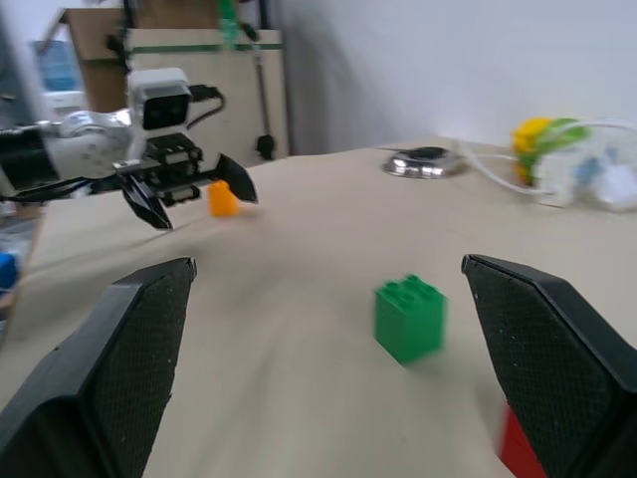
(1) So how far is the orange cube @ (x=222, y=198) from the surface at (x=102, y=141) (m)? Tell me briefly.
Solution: The distance of the orange cube @ (x=222, y=198) from the surface at (x=102, y=141) is about 0.151 m.
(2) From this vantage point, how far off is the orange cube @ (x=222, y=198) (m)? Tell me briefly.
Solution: The estimated depth of the orange cube @ (x=222, y=198) from the camera is 0.483 m.
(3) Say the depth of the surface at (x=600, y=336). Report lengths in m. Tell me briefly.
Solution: From the viewpoint of this photo, the surface at (x=600, y=336) is 0.063 m away.
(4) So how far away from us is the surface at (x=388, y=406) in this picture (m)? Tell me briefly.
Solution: The surface at (x=388, y=406) sits 0.214 m from the camera.
